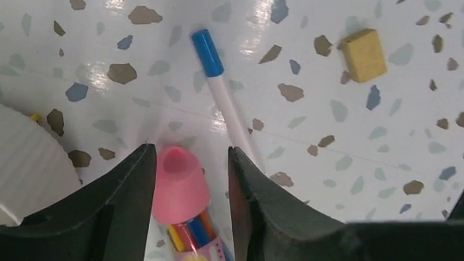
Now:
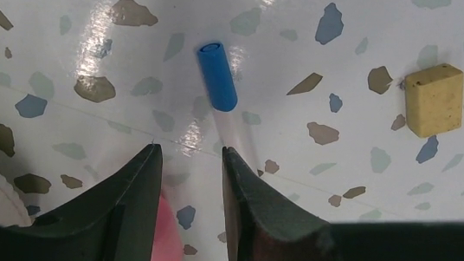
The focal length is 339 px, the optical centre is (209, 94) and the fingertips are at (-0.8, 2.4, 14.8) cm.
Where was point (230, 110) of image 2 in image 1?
[220, 79]
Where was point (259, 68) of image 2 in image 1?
[236, 46]
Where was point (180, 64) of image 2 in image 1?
[180, 48]
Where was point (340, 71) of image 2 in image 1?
[293, 42]
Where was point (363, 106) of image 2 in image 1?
[315, 67]
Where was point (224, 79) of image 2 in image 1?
[213, 56]
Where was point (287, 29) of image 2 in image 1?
[251, 16]
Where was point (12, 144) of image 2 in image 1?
[62, 125]
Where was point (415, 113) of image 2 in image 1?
[351, 64]
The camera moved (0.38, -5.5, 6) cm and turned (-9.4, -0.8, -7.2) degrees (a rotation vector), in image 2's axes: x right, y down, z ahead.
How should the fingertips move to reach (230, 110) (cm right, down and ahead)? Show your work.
Same point in image 1: (220, 79)
Lens distortion: small
Corrected for the turn = (220, 79) rotated by (9.4, 0.8, 7.2) degrees = (230, 24)
Parallax in y = 24 - 110 = -86 px
Pixels from centre = 24 - 94 = -70 px
Depth = (focal length * move down - pixels from centre * move ahead) / parallax = (339 * (-5.5) - (-70) * 6) / (-86) = (-1864.5 - (-420)) / (-86) = -1444.5 / (-86) = 16.8 cm
Right of the camera = (x - centre x) * depth / focal length = (230 - 209) * 16.8 / 339 = 1.0 cm
Down from the camera = (y - centre y) * depth / focal length = (110 - 94) * 16.8 / 339 = 0.8 cm
Offset = (right, down, depth) - fingertips = (1.0, 0.8, 16.8) - (-0.8, 2.4, 14.8) = (1.8, -1.6, 2.0) cm
Between the fingers? no
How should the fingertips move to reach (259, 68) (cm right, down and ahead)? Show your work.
Same point in image 1: (236, 46)
Lens distortion: small
Corrected for the turn = (236, 46) rotated by (9.4, 0.8, 7.2) degrees = (251, -8)
Parallax in y = -8 - 68 = -76 px
Pixels from centre = -8 - 94 = -102 px
Depth = (focal length * move down - pixels from centre * move ahead) / parallax = (339 * (-5.5) - (-102) * 6) / (-76) = (-1864.5 - (-612)) / (-76) = -1252.5 / (-76) = 16.5 cm
Right of the camera = (x - centre x) * depth / focal length = (259 - 209) * 16.5 / 339 = 2.4 cm
Down from the camera = (y - centre y) * depth / focal length = (68 - 94) * 16.5 / 339 = -1.3 cm
Offset = (right, down, depth) - fingertips = (2.4, -1.3, 16.5) - (-0.8, 2.4, 14.8) = (3.2, -3.7, 1.7) cm
Between the fingers? no
